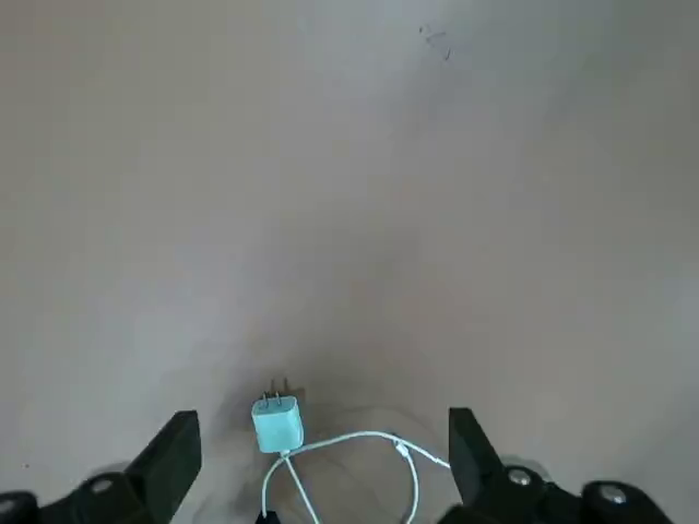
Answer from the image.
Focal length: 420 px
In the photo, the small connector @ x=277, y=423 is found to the left of the gripper.
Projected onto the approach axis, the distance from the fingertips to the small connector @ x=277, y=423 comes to 22.6 cm.
